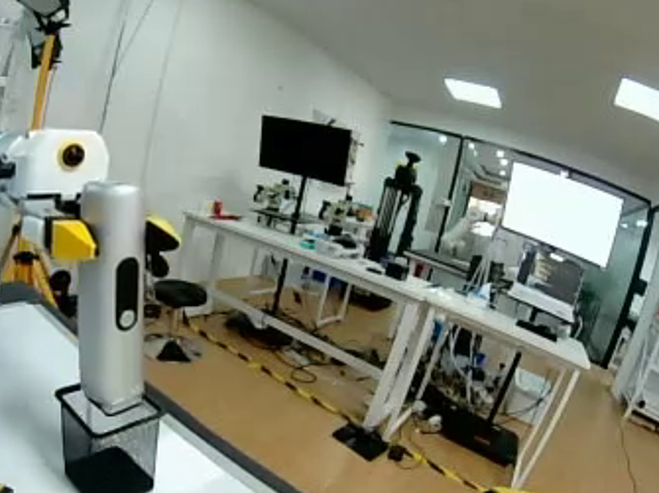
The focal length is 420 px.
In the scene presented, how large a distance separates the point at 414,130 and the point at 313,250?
4.097 meters

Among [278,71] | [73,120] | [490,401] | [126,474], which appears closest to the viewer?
[126,474]

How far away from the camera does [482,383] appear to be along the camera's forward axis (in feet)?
8.770

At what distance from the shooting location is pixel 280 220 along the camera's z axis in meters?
2.975

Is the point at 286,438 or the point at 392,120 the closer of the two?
the point at 286,438

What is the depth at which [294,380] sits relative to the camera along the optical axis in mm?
2265

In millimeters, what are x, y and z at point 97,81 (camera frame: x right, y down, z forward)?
(-1388, -1119, 2192)

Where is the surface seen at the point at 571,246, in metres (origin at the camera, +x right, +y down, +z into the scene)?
(1.214, -0.051, 1.822)

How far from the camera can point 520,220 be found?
77.71 inches

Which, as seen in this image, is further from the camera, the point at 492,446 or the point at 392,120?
the point at 392,120

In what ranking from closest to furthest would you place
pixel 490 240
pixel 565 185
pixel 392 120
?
pixel 565 185 → pixel 490 240 → pixel 392 120

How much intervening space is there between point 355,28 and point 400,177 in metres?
1.621

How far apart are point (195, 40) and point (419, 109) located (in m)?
3.710

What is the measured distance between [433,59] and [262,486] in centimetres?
422.8

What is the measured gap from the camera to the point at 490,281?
2739 mm

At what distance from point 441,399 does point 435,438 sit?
1.318 ft

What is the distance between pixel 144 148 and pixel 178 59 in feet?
2.382

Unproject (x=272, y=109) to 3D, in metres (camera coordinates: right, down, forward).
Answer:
(-0.489, -1.310, 3.751)

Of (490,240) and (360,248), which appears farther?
(490,240)

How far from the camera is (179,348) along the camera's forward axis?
87.96 inches

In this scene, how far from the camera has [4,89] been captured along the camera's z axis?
1354 mm

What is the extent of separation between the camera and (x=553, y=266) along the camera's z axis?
1935 mm

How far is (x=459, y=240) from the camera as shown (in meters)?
3.162
